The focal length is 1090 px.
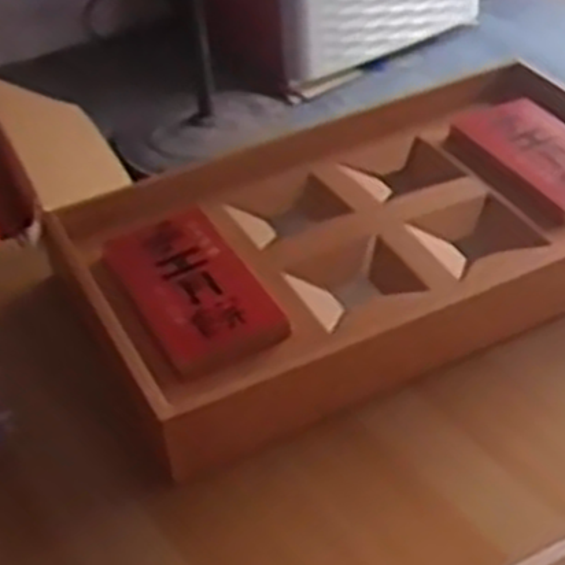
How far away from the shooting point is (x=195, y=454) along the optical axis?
0.724 m

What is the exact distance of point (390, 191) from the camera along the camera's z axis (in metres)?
0.947

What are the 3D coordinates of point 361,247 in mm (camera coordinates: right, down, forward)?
(63, -28, 864)

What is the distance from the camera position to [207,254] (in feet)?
2.785

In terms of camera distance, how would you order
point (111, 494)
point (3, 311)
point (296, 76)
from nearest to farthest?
1. point (111, 494)
2. point (3, 311)
3. point (296, 76)

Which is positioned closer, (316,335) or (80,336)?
(316,335)

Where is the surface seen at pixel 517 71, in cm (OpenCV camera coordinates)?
(22.5, -20.2, 102.7)

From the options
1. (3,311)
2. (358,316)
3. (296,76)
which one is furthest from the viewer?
(296,76)

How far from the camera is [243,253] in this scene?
32.23 inches

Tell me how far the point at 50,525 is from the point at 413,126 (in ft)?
1.603

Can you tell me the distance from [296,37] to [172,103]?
36.7cm

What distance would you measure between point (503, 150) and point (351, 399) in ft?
0.994

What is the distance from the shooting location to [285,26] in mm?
2711

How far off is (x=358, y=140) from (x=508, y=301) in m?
0.247

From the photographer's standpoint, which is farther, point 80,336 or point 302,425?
point 80,336

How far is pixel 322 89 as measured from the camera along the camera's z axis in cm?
274.6

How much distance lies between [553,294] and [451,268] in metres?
0.083

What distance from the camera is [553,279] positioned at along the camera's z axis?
800mm

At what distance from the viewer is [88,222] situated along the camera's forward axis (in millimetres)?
909

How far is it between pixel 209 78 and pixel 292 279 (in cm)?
202.9

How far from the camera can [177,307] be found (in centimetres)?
79.4

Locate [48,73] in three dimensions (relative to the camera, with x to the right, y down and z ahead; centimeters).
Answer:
(-55.5, -49.9, 263.4)

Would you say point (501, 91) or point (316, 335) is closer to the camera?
point (316, 335)
